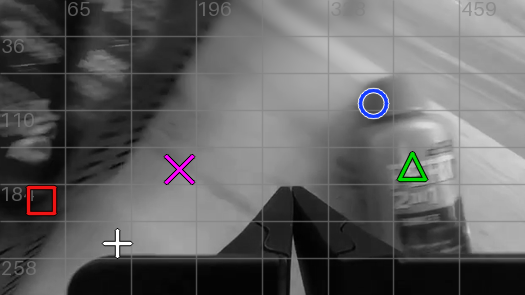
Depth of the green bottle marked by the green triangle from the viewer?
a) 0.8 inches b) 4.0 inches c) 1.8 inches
b
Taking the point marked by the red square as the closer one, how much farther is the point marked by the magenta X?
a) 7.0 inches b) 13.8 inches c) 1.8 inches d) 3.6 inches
c
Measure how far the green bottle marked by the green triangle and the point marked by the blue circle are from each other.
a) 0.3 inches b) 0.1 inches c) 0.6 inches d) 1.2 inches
d
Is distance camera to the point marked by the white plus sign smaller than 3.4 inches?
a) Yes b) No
b
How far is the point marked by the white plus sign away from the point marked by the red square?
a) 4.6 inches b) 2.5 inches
b
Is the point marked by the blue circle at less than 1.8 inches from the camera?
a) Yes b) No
b
